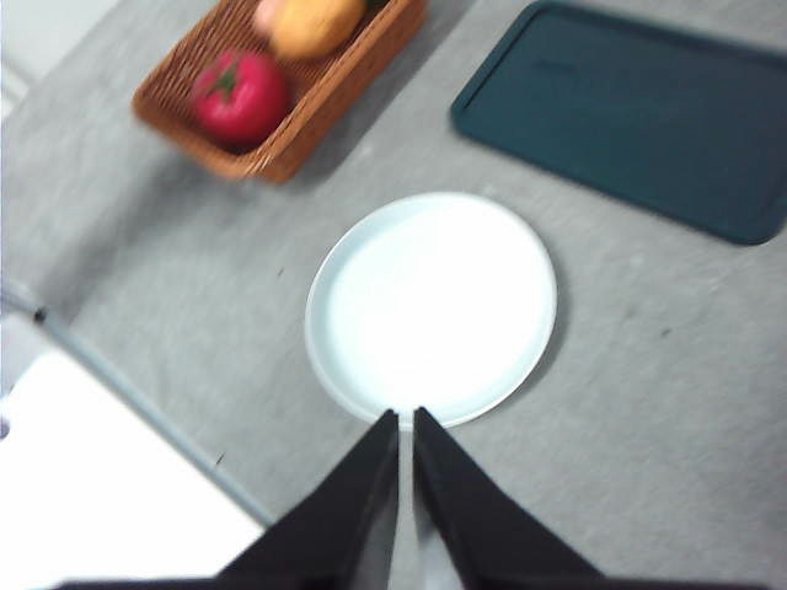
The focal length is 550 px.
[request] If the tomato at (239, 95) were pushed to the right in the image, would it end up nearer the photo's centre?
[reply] Yes.
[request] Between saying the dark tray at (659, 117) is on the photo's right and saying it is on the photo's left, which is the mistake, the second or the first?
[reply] The second.
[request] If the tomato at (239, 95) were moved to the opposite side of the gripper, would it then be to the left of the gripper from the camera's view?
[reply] No.
